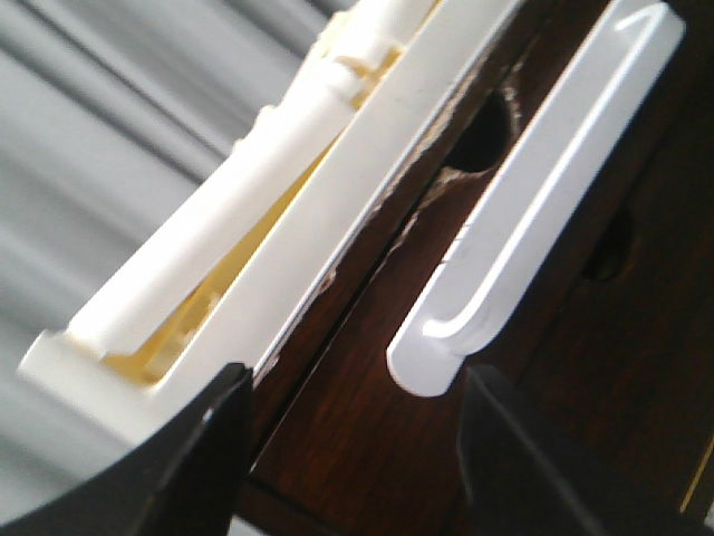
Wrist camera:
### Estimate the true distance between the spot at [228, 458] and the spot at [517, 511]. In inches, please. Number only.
1.9

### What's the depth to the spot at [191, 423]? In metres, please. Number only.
0.086

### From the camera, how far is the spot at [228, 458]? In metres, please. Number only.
0.095

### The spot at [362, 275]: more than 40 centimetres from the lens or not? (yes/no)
No

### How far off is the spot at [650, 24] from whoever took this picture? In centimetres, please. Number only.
23.1

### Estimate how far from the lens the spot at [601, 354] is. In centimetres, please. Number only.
24.4

